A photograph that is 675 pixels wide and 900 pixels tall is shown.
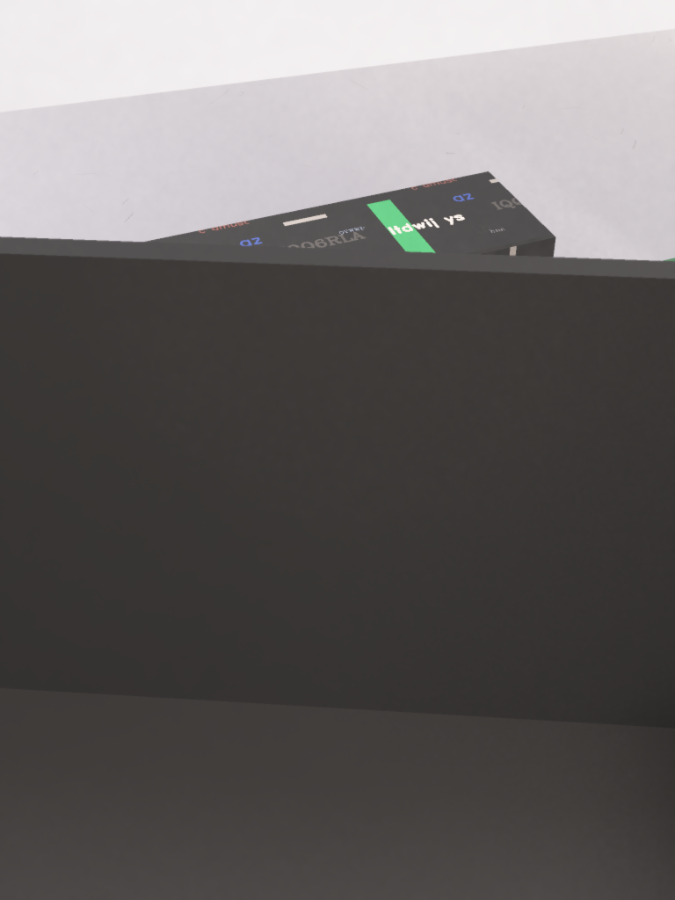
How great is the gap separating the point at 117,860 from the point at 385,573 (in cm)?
8.0

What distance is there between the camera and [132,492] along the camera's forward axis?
9.42 inches

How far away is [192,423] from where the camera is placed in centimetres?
22.7

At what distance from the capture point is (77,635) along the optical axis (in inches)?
10.58

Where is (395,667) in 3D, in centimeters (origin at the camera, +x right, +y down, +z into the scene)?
(1.3, 4.7, 26.8)

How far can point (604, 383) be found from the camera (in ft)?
0.700

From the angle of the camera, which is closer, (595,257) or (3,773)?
(3,773)

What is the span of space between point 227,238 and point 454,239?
0.068 metres

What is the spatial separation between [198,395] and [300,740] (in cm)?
9.1

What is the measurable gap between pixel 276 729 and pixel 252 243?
0.512ft

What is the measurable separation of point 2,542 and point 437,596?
0.090m

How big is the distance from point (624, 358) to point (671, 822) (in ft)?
0.348

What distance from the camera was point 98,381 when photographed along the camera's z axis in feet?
0.727

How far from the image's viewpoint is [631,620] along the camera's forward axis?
25.2 centimetres

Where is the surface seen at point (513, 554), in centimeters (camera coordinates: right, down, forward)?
(3.5, 2.0, 24.2)

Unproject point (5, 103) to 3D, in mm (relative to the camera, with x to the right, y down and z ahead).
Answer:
(-561, -586, 2080)

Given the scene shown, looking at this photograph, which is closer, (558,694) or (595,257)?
(558,694)

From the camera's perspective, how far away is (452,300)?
0.205 meters

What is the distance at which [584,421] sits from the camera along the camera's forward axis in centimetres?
21.9

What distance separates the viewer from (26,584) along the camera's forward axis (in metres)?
0.259
